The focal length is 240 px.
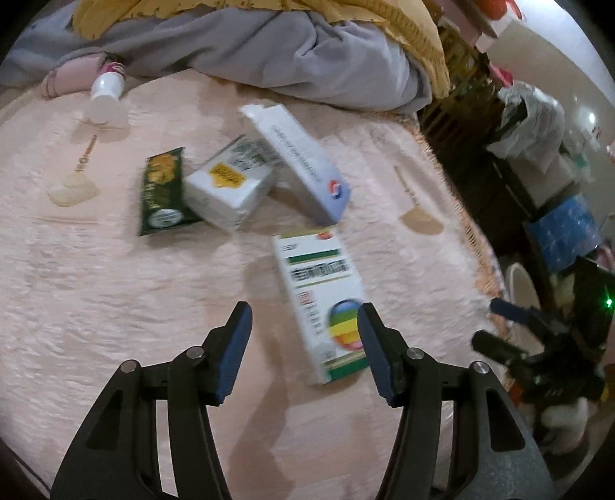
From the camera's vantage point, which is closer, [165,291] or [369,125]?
[165,291]

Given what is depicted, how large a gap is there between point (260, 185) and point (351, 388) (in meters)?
0.165

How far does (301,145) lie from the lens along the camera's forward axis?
18.0 cm

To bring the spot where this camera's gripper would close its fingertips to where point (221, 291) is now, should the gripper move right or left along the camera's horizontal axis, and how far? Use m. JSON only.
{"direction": "left", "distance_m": 0.058}

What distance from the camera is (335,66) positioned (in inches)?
8.26

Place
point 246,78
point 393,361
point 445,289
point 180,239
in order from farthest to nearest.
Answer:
point 246,78
point 445,289
point 180,239
point 393,361

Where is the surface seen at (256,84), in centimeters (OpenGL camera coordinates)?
(-6.3, 22.4, -25.6)

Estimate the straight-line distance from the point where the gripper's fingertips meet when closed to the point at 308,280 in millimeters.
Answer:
28

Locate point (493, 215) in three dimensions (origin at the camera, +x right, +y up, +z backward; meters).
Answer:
(1.200, 0.227, -1.134)

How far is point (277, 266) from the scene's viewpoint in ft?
0.603

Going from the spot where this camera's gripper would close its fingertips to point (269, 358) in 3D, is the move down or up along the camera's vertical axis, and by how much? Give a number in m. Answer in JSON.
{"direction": "down", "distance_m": 0.037}

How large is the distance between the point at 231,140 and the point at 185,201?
0.356 ft

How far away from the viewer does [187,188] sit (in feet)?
0.499

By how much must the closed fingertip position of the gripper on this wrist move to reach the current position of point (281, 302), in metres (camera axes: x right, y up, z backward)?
(-0.016, -0.002, -0.039)

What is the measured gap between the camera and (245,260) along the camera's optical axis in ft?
0.582

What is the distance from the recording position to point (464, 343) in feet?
0.614

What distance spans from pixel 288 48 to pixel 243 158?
0.178 meters

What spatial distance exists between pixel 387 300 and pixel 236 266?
0.129m

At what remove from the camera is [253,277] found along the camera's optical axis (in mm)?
173

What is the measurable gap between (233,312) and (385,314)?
13.1cm

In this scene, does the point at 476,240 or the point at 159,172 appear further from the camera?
the point at 476,240

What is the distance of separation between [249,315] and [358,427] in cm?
11.4

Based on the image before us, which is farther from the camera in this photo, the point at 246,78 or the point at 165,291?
the point at 246,78

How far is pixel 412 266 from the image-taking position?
22.3 centimetres

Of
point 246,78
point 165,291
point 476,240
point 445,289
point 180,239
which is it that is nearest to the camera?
point 165,291

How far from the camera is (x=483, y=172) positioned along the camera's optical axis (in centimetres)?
110.0

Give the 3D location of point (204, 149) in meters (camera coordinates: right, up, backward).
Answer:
(-0.103, 0.105, -0.213)
